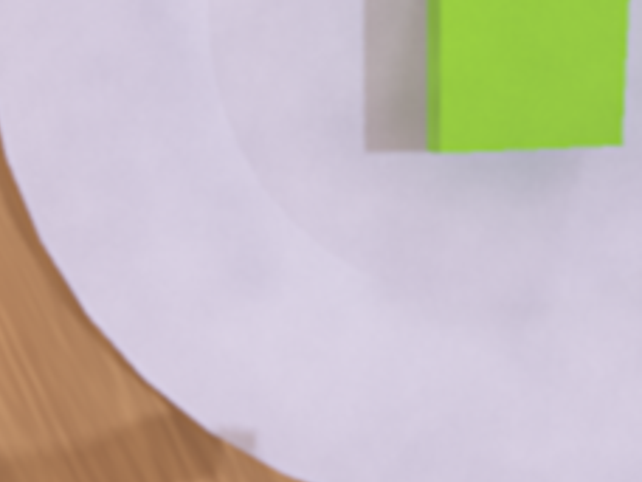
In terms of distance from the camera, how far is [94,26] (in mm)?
181

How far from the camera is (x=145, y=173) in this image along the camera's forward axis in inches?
7.29

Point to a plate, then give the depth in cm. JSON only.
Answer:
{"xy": [474, 288], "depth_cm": 19.6}

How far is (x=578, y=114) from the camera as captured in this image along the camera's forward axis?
17.1 cm

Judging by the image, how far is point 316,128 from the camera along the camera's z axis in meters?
0.191

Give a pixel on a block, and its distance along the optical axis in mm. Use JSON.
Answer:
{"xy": [527, 35], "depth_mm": 169}

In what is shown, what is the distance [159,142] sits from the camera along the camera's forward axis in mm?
186

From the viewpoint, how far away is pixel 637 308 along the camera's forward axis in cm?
19.4
